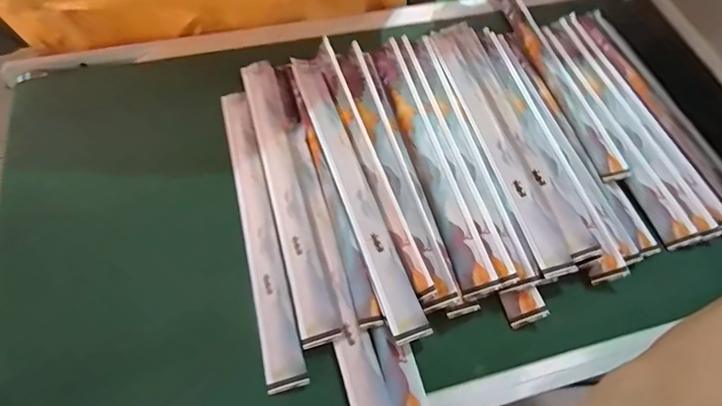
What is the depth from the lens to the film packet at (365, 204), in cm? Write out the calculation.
Edges: (295, 61), (414, 340)
Physical span across the view: about 26.4 cm
Apparent span = sqrt((414 - 295)^2 + (340 - 61)^2) = 303 px
Focal length: about 400 px
Depth = focal length * physical span / apparent span = 400 * 26.4 / 303 = 34.9 cm
